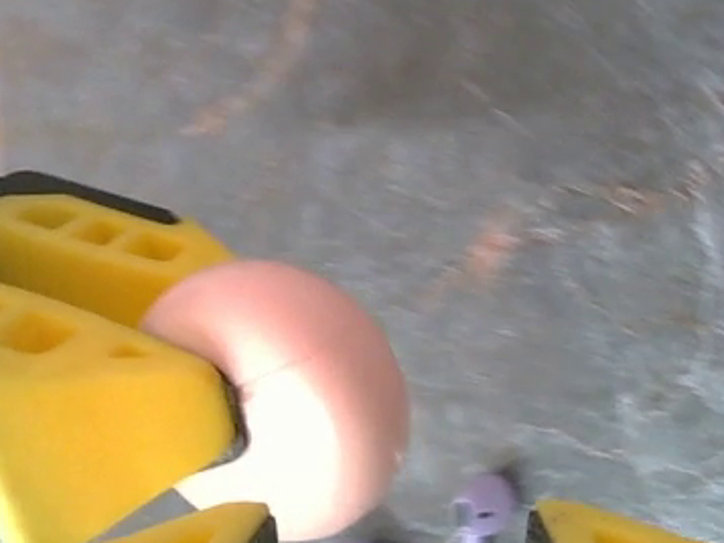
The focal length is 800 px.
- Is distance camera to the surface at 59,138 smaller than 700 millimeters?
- yes
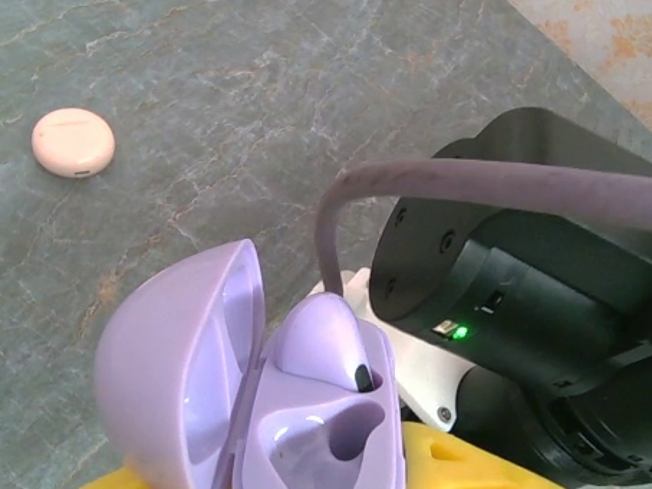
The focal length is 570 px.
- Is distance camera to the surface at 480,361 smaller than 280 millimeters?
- yes
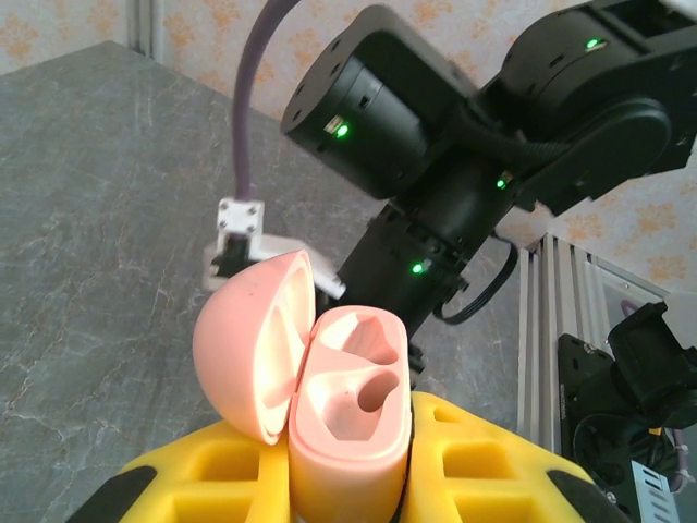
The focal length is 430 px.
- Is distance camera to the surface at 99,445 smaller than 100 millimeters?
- no
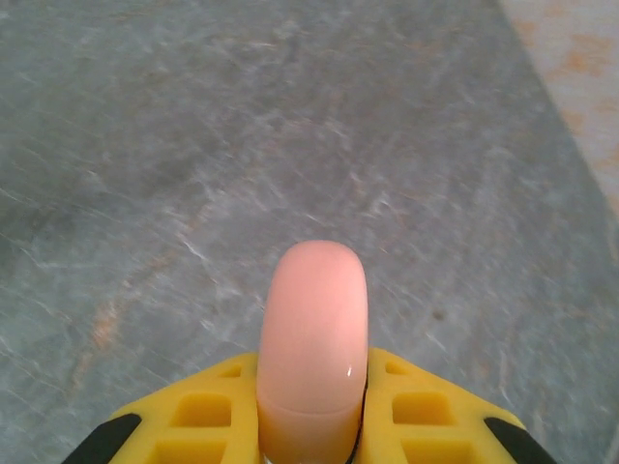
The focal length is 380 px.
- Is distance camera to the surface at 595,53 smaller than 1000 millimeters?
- yes
